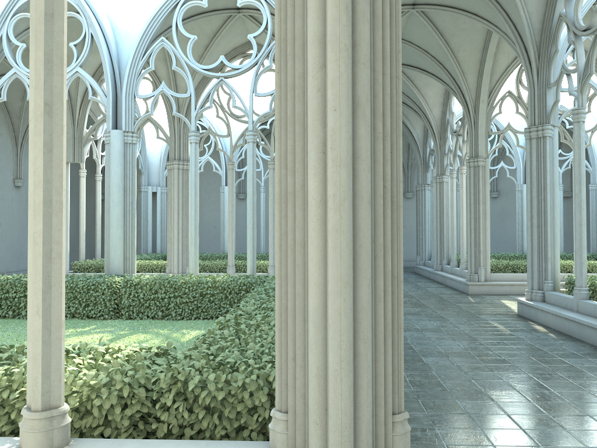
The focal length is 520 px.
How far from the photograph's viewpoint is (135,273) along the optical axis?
37.7 ft

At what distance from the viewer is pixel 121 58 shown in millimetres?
11858

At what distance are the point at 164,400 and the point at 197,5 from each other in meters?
10.3

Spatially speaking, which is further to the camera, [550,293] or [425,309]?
[425,309]

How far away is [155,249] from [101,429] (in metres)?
22.4

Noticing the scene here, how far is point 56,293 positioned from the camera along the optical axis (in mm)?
2911

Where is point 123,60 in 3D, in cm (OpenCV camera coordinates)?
(-400, -373, 1183)

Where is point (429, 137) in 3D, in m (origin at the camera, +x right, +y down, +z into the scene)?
(5.82, -3.82, 22.98)

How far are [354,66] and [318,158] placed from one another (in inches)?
20.0

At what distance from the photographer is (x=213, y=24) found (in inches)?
565

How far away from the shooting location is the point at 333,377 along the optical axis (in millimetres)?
2554

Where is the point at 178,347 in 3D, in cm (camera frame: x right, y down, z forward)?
(-179, 186, 775)

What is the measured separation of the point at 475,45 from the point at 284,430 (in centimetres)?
1432

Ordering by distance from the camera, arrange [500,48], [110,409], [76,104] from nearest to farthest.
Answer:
[110,409] → [500,48] → [76,104]

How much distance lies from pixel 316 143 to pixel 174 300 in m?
8.27

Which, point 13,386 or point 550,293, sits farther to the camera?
point 550,293

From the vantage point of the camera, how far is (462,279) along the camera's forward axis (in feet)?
53.9

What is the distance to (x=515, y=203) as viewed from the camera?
2807cm

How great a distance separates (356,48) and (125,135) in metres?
9.73

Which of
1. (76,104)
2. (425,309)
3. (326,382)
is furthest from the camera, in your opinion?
(76,104)

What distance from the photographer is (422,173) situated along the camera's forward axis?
23.6 m

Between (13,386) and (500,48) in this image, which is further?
(500,48)

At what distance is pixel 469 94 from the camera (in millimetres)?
15397
